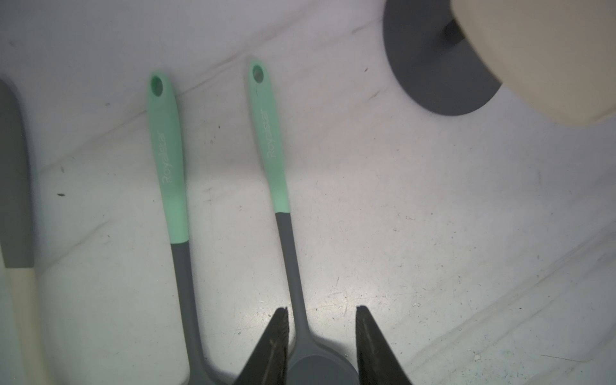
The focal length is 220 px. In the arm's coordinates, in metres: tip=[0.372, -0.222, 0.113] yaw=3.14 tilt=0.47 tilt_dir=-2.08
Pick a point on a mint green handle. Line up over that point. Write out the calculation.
Mint green handle: at (163, 118)
Going straight down, the gripper lands at: (293, 251)
Gap right in the picture ≈ -0.090 m
Gap up in the picture ≈ 0.097 m
Picture right, in the arm's axes = (cos(yaw), sin(yaw)) = (cos(3.14), sin(3.14)) = (-1.000, 0.002)
Picture up, in the arm's axes = (-sin(yaw), cos(yaw)) = (-0.002, -1.000)
Move = gap right · picture right + gap up · picture up = -0.090 · (-1.000, 0.002) + 0.097 · (-0.002, -1.000) = (0.090, -0.097) m
Target = tip + move = (0.372, -0.222) + (0.090, -0.097) = (0.462, -0.319) m
Length of the move = √(0.090² + (-0.097)²) = 0.132 m
Lined up before moving (within 0.02 m)? 0.132 ≥ 0.02, so no
